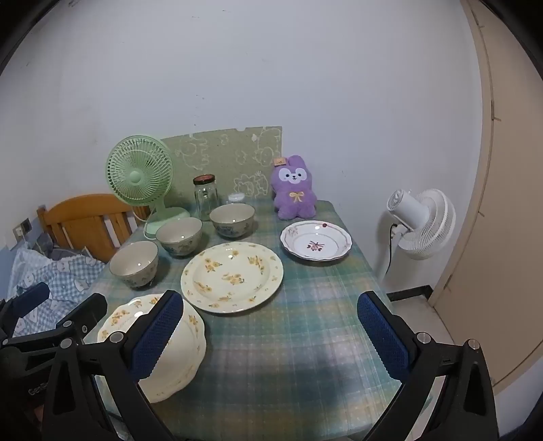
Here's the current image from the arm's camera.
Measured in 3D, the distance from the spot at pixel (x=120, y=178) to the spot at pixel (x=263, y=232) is 17.4 inches.
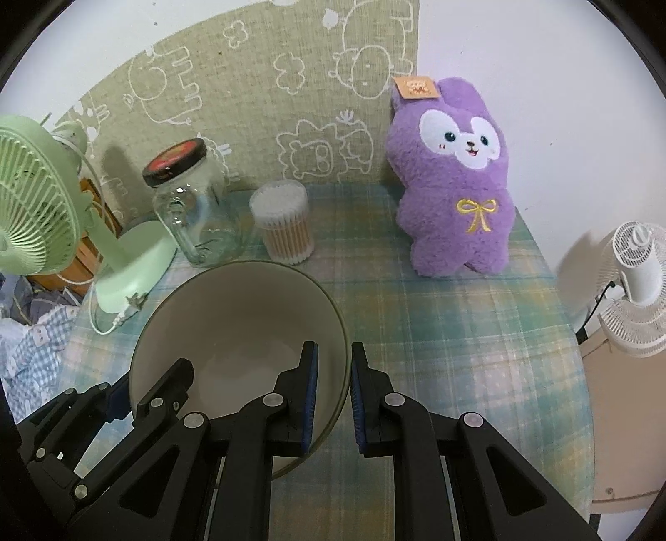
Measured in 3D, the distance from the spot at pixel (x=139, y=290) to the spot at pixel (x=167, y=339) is 7.6 inches.
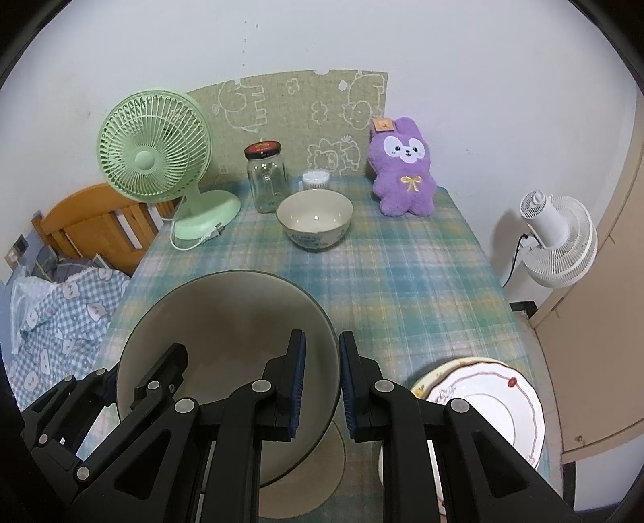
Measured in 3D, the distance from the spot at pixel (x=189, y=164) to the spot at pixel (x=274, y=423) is 15.7 inches.
